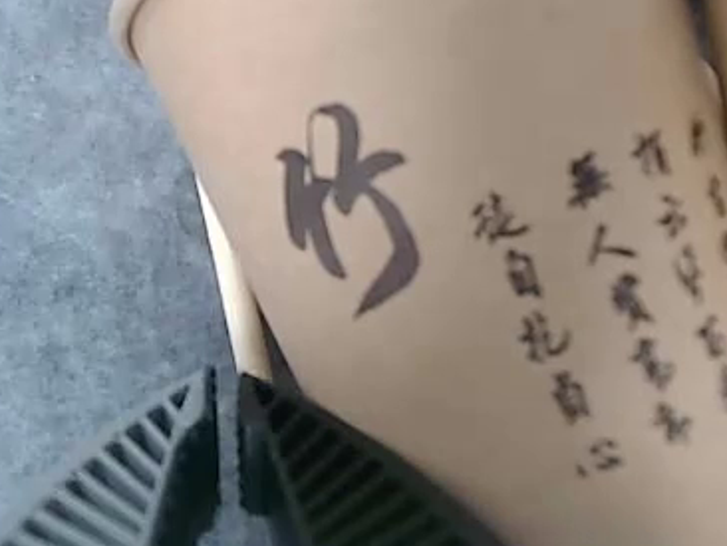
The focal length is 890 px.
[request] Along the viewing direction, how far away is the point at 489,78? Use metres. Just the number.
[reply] 0.093
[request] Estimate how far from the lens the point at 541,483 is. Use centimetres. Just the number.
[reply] 9.6
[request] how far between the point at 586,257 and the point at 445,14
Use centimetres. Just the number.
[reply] 2.8
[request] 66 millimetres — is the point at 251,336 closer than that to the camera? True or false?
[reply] false
